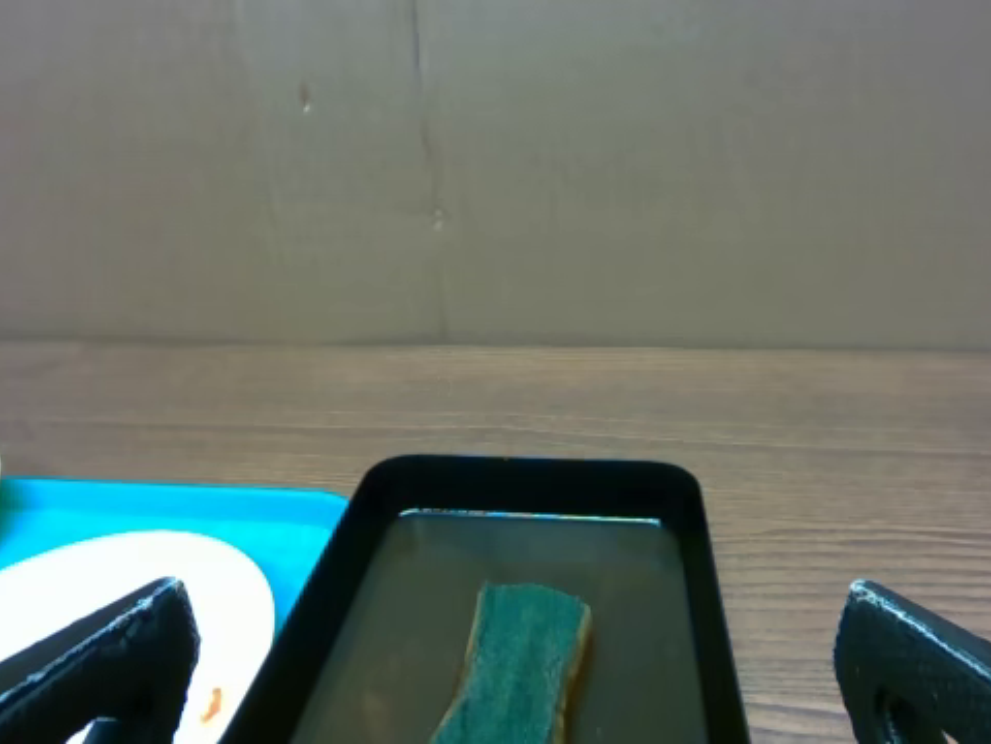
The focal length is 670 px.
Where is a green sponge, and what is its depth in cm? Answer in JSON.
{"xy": [533, 621], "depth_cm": 29.6}
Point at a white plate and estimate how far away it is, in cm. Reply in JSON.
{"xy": [19, 606], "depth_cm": 33.7}
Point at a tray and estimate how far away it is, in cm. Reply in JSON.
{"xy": [589, 528], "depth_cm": 38.9}
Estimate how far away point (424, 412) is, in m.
0.535
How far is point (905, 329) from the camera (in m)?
0.591
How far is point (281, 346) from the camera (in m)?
0.669
